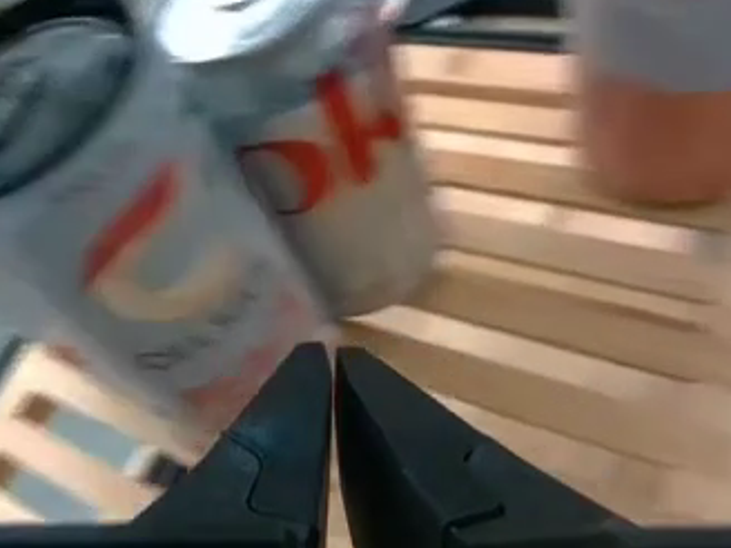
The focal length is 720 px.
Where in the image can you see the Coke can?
(304, 132)

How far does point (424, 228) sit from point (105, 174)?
0.445ft

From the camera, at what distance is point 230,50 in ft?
0.54

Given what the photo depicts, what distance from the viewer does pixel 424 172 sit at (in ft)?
0.75

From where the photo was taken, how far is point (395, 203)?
215 millimetres

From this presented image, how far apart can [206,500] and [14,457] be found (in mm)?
244

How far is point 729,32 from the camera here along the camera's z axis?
19.0cm

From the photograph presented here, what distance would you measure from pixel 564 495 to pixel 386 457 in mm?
17

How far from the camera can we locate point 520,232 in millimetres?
261

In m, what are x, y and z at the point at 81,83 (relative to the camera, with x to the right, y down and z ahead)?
(-0.049, -0.033, 0.119)

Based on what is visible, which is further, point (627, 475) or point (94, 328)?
point (627, 475)

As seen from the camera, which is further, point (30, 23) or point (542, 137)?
point (542, 137)

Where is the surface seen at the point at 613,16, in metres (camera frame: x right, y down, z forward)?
(0.064, -0.068, 0.197)

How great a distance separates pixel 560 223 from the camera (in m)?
0.26

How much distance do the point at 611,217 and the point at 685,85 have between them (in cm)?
6.0

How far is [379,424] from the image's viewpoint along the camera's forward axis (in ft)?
0.26

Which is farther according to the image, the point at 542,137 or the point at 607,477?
the point at 542,137

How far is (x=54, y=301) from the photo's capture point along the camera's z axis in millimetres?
132
